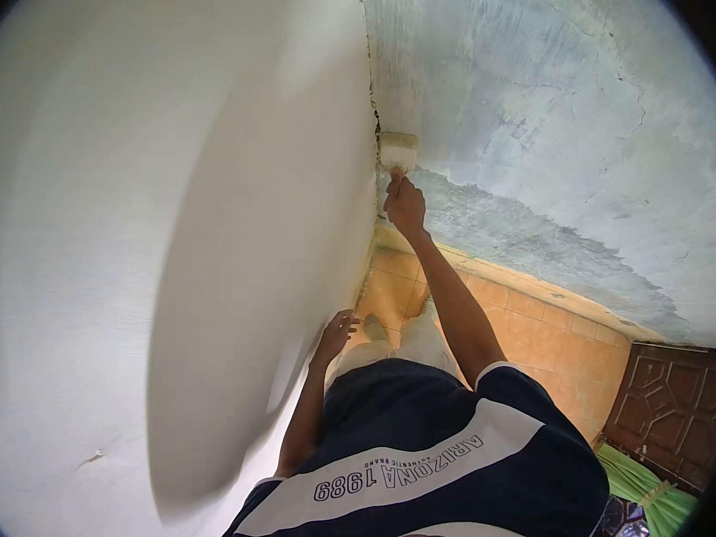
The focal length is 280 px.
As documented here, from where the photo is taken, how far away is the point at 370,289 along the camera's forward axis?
5.073 feet

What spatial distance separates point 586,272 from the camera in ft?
2.437

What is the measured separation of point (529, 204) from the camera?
21.73 inches

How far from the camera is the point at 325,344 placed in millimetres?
601

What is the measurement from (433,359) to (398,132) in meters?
0.519

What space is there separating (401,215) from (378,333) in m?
1.051

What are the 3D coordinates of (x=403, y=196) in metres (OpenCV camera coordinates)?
(0.085, -0.135, 0.500)

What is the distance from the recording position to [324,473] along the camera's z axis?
248 mm

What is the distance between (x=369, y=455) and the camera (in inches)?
9.96

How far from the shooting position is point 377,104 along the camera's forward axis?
407mm

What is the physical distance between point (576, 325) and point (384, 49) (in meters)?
1.913

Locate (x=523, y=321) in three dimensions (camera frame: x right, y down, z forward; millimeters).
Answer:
(1005, 311, 1426)

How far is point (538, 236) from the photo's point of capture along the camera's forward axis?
68.4 cm

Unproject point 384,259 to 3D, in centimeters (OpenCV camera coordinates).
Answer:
(15.0, -5.2, 157.1)

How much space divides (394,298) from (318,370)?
1006mm

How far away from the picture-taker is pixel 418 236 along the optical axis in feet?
1.598
